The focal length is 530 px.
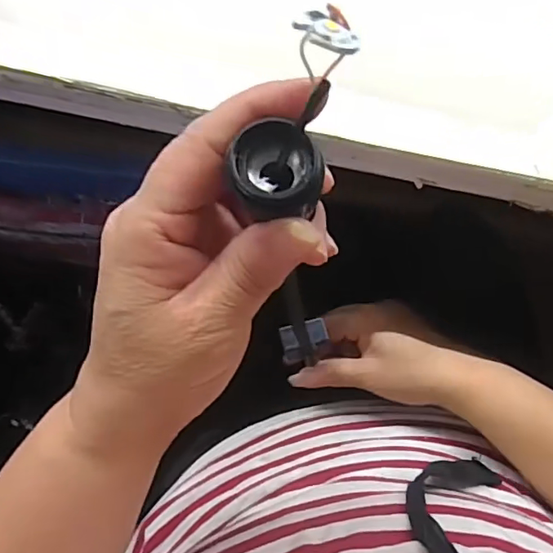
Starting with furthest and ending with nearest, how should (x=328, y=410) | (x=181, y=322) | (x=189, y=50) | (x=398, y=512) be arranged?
(x=328, y=410) > (x=189, y=50) > (x=398, y=512) > (x=181, y=322)

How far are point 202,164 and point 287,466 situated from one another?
0.233 m

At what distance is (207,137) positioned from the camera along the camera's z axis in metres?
0.166

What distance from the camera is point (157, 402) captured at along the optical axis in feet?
0.605

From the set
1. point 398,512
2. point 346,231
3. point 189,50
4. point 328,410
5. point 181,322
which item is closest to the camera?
point 181,322

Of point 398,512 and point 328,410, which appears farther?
point 328,410

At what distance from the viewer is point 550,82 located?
28.4 centimetres

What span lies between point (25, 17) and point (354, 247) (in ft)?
1.062

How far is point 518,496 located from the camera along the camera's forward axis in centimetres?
30.6

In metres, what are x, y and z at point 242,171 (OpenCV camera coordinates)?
(-0.008, -0.029, 0.162)

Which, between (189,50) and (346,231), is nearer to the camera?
(189,50)

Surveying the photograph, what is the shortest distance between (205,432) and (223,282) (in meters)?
0.279

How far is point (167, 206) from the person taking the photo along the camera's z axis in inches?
6.74

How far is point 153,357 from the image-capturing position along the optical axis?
0.582ft

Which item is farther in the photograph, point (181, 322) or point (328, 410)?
point (328, 410)

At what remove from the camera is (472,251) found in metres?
0.510

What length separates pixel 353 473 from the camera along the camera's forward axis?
311 mm

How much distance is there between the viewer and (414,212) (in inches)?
20.56

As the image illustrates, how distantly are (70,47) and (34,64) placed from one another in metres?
0.019

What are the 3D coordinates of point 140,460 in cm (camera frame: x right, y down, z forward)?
(-5.0, 7.0, 20.3)

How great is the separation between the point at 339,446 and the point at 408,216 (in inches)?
10.56

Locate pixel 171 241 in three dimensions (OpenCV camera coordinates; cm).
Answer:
(-3.1, -1.0, 17.6)
